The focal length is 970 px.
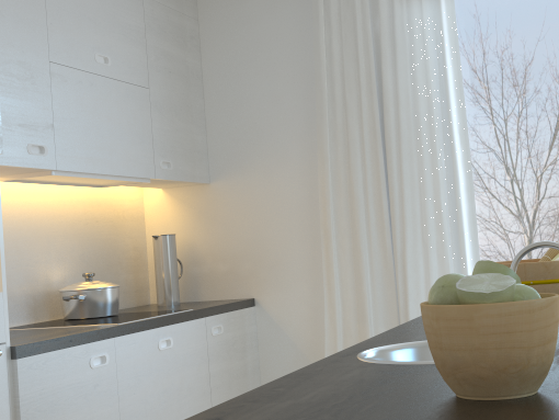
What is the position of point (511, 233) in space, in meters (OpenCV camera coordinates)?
(1.10, 0.11, 4.56)

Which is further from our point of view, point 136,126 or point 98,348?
point 136,126

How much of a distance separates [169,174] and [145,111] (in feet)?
1.13

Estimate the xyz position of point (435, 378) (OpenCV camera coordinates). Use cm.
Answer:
(27, 29, 164)

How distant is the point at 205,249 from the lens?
501cm

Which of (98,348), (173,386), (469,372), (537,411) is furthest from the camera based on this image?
(173,386)

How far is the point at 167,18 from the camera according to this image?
4699mm

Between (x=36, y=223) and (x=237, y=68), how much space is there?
1.36m

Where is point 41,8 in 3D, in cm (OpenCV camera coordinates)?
(-90, -76, 369)

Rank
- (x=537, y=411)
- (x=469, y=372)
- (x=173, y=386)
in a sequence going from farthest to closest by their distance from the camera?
(x=173, y=386), (x=469, y=372), (x=537, y=411)

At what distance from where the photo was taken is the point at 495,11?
4.60 m

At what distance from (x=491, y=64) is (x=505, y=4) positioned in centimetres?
29

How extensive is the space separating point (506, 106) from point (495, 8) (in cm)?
48

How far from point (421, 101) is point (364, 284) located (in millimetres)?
904

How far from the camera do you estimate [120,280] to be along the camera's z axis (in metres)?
4.84

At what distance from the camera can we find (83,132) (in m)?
3.90

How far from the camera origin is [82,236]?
4.55 m

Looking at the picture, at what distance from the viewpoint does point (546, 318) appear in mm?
1370

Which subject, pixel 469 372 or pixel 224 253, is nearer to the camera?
pixel 469 372

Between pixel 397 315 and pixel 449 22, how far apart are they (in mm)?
1402

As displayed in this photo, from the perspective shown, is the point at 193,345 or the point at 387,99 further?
the point at 387,99

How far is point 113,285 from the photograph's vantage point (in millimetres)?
4208

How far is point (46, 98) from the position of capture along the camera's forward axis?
12.0ft
